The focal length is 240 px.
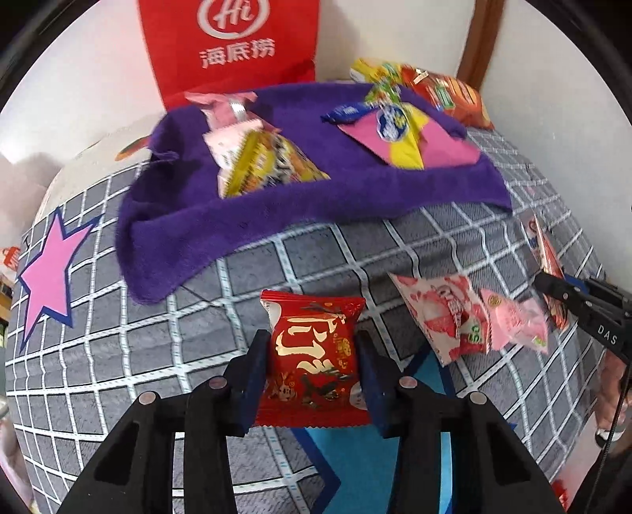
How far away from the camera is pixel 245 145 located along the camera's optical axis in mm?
135

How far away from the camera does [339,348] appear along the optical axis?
103mm

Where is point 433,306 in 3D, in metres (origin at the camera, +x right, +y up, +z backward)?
(0.075, -0.019, -0.135)

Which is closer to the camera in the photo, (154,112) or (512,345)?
(512,345)

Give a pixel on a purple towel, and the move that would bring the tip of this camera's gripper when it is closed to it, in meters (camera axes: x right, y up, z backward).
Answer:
[276,221], offset (-0.024, 0.071, -0.033)

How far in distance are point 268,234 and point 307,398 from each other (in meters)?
0.115

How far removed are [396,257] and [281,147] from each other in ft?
0.362

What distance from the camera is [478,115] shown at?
0.286 m

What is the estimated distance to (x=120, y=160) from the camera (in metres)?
0.229

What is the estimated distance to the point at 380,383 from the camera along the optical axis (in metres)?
0.077

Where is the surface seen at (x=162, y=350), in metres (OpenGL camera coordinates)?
(-0.095, -0.049, -0.128)

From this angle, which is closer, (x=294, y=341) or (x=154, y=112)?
(x=294, y=341)

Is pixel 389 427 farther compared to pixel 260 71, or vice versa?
pixel 260 71

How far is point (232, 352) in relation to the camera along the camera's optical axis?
13.3 cm

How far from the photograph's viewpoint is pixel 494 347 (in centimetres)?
12.4

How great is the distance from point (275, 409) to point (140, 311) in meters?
0.119

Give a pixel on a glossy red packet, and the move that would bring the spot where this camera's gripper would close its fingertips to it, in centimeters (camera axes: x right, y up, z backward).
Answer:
(314, 356), offset (0.1, -0.1, 2.9)

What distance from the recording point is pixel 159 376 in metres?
0.121
